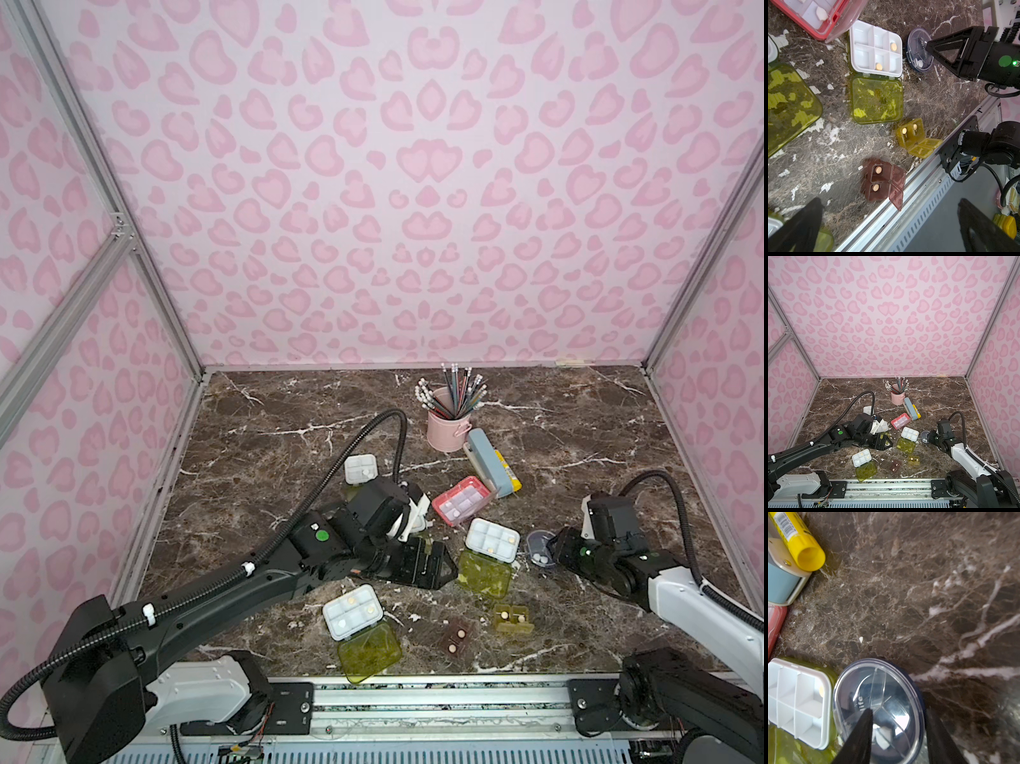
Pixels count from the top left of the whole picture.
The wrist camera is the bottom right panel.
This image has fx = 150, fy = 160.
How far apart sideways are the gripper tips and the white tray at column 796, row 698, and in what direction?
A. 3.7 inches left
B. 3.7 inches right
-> A.
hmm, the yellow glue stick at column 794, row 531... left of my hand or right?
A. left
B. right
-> A.
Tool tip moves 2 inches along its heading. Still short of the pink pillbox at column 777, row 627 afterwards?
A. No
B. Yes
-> B.
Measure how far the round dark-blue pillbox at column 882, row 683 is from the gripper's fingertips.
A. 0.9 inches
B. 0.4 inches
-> A.
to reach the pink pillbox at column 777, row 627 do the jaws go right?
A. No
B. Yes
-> A.
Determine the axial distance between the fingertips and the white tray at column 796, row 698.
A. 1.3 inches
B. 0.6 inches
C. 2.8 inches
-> A.
